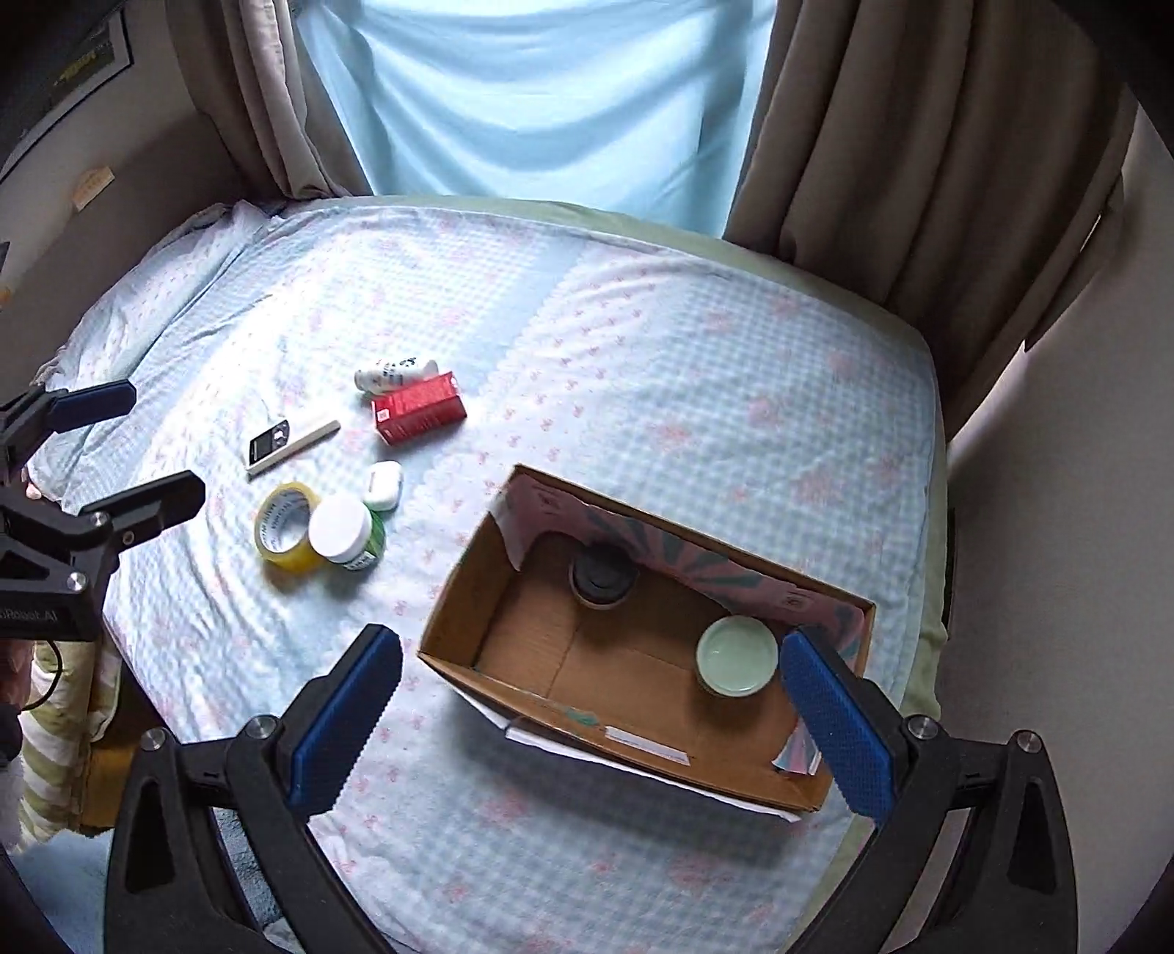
Depth-wise, of the cardboard box at (469, 609) and the white remote at (290, 439), the nearer is the cardboard box.
Depth-wise, of the dark jar at (602, 576) and the yellow tape roll at (284, 527), the nearer is the dark jar.
Depth-wise, of the white bottle at (395, 375) and the white-lidded green jar at (344, 531), the nearer is the white-lidded green jar.
Depth-wise, of the pale green-lidded jar at (736, 654) and the earbud case at (384, 484), the nearer is the pale green-lidded jar.
For the dark jar at (602, 576), the width is 2.1 inches.
The distance from the camera to the red carton at (417, 406) comes out to 18.7 inches.
